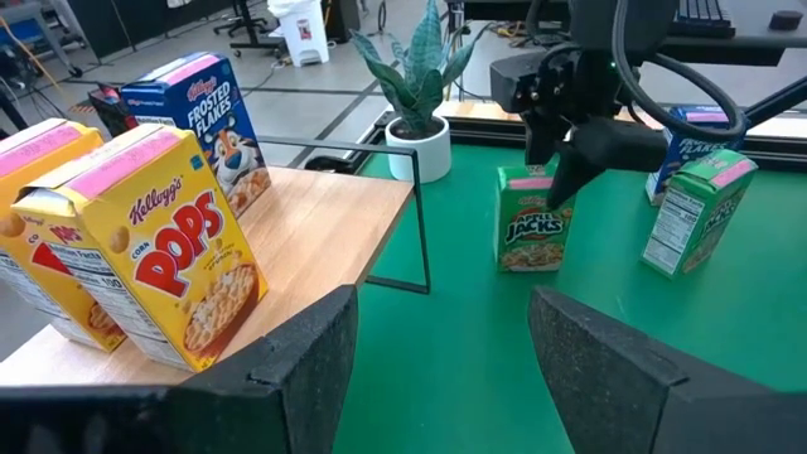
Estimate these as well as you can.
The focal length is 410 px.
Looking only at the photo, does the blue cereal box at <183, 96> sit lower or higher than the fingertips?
higher
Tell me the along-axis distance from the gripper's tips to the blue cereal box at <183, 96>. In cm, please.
20.8 centimetres
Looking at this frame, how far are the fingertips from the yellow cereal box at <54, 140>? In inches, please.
9.4 inches
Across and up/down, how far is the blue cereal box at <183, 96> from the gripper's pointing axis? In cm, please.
17.1 centimetres left; 4.7 centimetres up
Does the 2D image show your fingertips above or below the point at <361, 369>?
above
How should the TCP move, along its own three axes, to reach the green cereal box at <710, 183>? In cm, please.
26.8 centimetres right; 3.0 centimetres down; 26.9 centimetres forward
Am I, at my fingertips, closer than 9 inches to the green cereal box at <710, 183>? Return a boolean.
false
